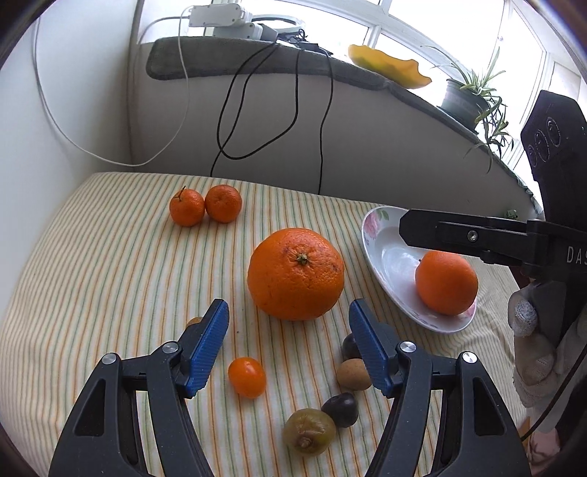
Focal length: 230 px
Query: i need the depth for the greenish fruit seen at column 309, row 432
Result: roughly 3.6 inches
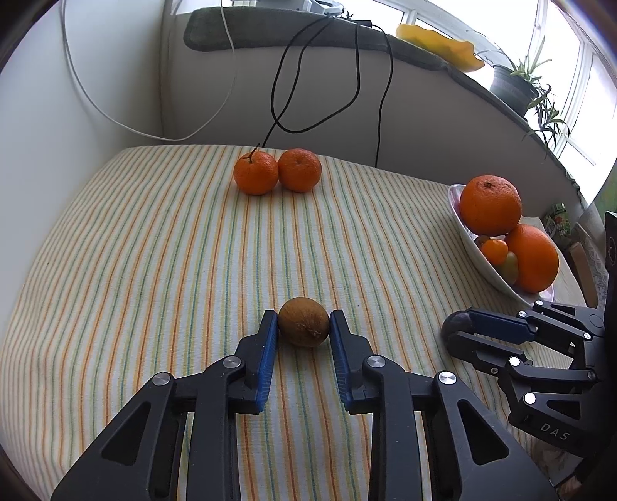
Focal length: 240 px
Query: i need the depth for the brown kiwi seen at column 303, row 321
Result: roughly 4.2 inches
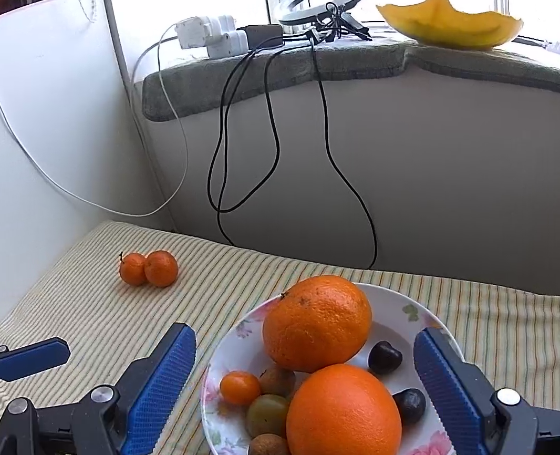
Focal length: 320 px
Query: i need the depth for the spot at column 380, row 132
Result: roughly 14.3 inches
